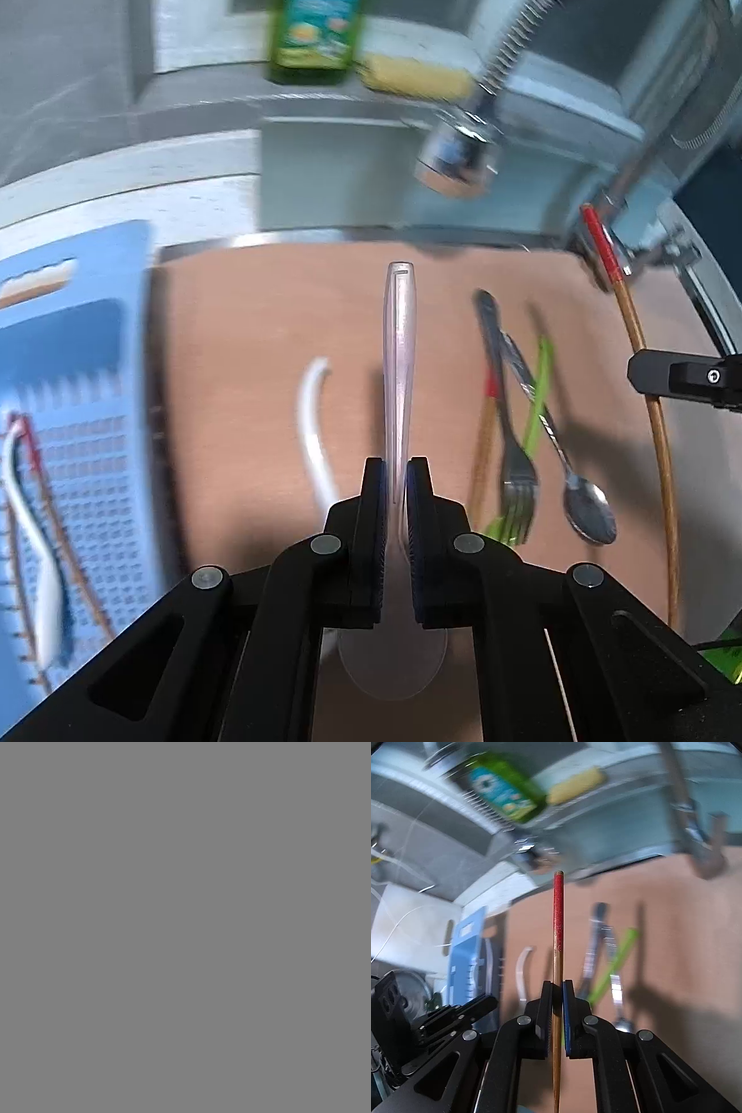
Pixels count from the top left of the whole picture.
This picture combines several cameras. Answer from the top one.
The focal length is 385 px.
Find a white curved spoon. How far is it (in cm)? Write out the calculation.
Location: (312, 417)
Edge pixels: (309, 361), (324, 517)
Apparent size = sqrt((324 - 309)^2 + (517 - 361)^2) = 157 px
Actual size: about 8.7 cm
Distance from the camera = focal length * actual size / apparent size = 385 * 8.7 / 157 = 21.3 cm
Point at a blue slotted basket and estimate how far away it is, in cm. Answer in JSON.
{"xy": [91, 266], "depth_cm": 16.8}
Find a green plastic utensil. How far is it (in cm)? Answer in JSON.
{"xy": [539, 404], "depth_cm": 25.1}
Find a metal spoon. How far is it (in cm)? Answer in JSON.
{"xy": [572, 486], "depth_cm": 23.0}
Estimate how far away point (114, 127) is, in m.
0.24
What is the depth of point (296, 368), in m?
0.23
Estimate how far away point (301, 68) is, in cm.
27.5
